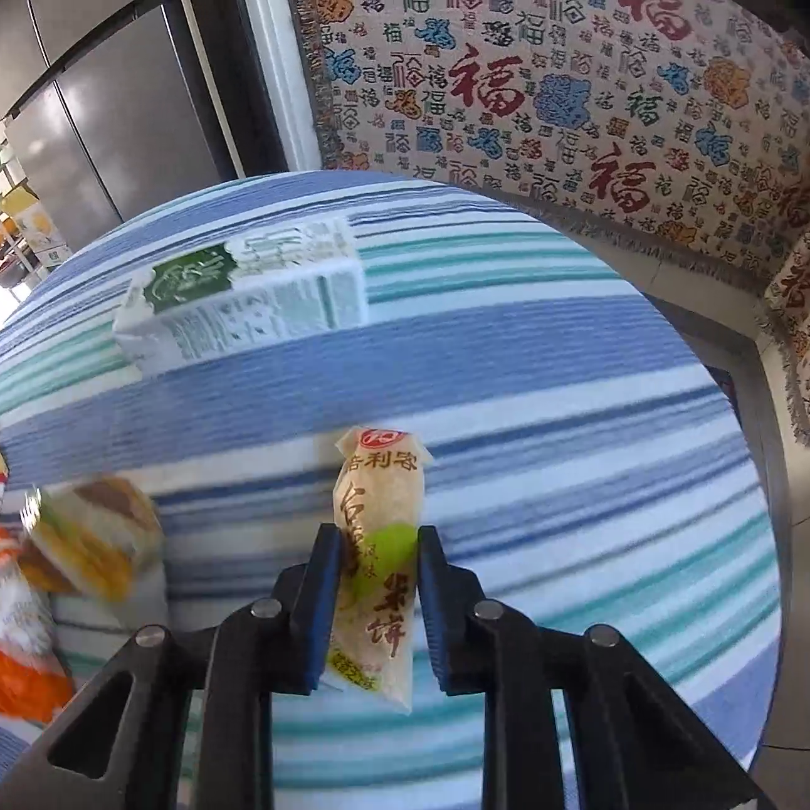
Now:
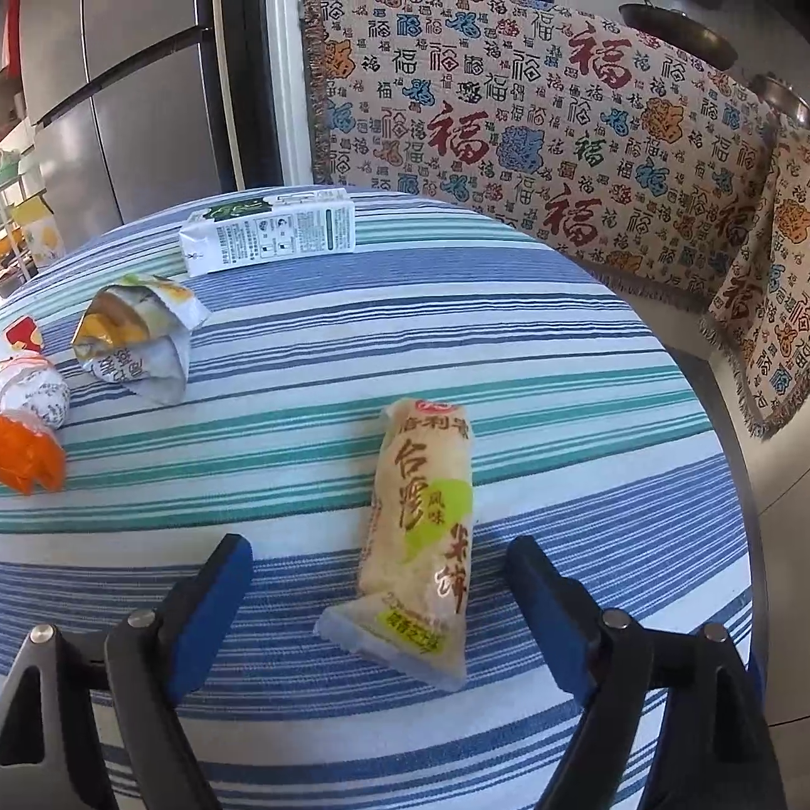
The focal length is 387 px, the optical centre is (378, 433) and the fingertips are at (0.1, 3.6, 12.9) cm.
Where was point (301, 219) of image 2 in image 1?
[281, 293]
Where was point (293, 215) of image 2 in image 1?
[267, 291]
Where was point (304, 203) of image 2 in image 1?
[284, 265]
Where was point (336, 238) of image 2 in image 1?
[338, 313]
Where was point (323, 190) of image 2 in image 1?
[315, 222]
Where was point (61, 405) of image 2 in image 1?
[42, 634]
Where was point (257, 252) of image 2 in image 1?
[227, 341]
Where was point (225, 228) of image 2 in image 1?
[173, 319]
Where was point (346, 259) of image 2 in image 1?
[356, 341]
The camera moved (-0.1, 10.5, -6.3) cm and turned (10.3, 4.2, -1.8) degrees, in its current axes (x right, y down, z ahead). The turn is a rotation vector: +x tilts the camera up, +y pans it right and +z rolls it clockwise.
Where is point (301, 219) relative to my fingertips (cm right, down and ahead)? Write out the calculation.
Match in image 1: (281, 293)
Lens distortion: too large to triangulate
Depth by eye: about 21.7 cm
Right of the camera: about -5.0 cm
Down from the camera: about -13.8 cm
From the fingertips = (right, down, depth) - fingertips = (-5.0, -13.8, 21.7) - (0.1, 3.6, 12.9) = (-5.1, -17.4, 8.8) cm
If I closed now, would that point be between the fingertips? no
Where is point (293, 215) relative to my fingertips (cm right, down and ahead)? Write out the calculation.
Match in image 1: (267, 291)
Lens distortion: too large to triangulate
Depth by eye: about 21.4 cm
Right of the camera: about -5.5 cm
Down from the camera: about -13.9 cm
From the fingertips = (right, down, depth) - fingertips = (-5.5, -13.9, 21.4) - (0.1, 3.6, 12.9) = (-5.6, -17.5, 8.5) cm
If I closed now, would that point be between the fingertips? no
